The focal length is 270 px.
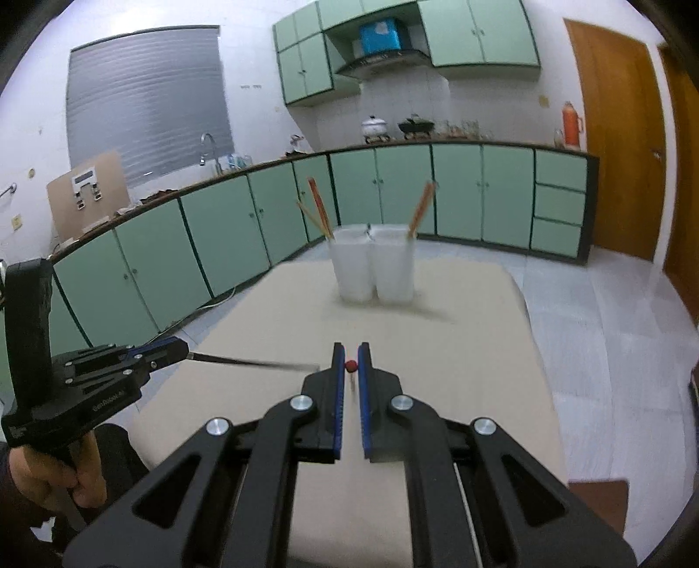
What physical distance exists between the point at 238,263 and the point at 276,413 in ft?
5.861

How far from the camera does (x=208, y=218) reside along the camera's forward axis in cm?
144.9

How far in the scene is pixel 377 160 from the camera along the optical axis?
1947 mm

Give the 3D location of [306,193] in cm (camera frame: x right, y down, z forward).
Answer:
(-35.7, -75.2, 208.3)

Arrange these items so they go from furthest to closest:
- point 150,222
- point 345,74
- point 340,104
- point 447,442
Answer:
point 340,104, point 345,74, point 150,222, point 447,442

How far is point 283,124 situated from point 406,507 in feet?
9.518

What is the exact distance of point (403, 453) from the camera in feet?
0.220

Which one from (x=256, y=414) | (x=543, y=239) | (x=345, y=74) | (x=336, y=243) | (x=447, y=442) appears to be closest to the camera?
(x=447, y=442)

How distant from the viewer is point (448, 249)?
1865mm

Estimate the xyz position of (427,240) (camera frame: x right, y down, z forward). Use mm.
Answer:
(613, -363, 2061)

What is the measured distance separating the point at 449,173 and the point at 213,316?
1841 mm

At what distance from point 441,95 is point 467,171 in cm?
89.3

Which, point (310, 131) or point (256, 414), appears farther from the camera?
point (310, 131)

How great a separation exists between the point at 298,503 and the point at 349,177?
2.283 meters

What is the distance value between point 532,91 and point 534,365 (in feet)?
7.475

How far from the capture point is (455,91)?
171.7cm

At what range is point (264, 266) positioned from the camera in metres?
1.863

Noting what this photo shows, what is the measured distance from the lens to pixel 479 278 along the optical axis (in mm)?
512

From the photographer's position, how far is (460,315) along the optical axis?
426mm

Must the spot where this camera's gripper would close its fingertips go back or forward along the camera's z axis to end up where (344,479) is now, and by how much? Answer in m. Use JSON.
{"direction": "forward", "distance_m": 0.095}

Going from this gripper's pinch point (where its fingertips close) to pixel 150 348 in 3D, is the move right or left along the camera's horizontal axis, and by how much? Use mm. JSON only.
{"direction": "left", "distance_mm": 160}

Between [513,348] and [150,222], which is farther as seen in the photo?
[150,222]

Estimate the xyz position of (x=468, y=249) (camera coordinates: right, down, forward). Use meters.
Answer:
(0.864, -0.266, 1.823)

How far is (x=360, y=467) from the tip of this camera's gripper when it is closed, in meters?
0.186

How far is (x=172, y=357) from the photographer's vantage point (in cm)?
17.6

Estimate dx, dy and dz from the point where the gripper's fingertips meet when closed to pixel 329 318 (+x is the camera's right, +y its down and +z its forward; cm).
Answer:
(-3.9, 2.1, 34.6)

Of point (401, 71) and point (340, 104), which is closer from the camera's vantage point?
point (401, 71)
